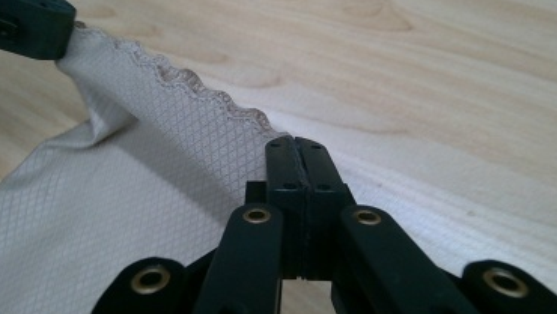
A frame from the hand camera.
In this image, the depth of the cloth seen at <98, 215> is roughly 13.3 centimeters.
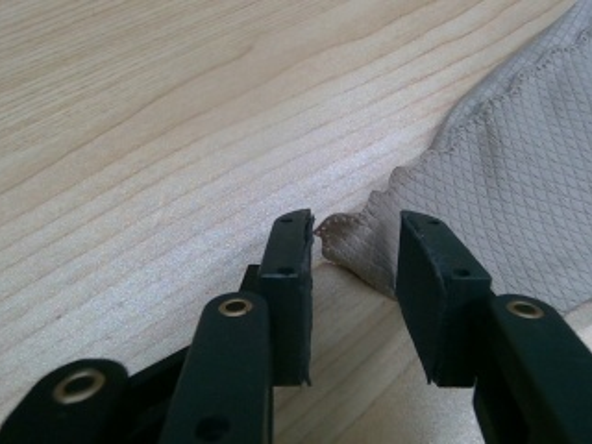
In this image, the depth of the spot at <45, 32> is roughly 14.8 centimeters.
